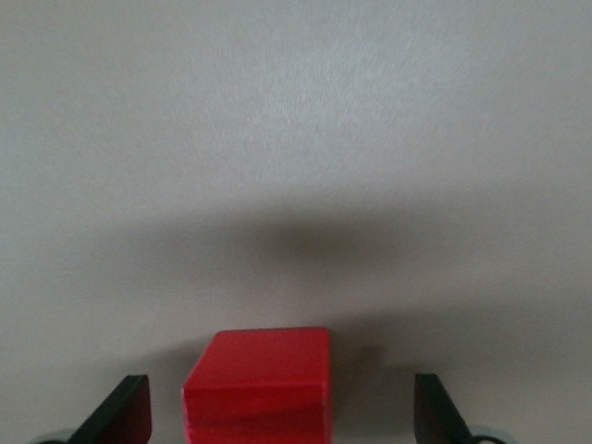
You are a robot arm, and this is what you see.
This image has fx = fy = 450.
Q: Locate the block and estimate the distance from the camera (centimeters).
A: (259, 407), 14.6 cm
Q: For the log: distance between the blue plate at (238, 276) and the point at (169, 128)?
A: not in view
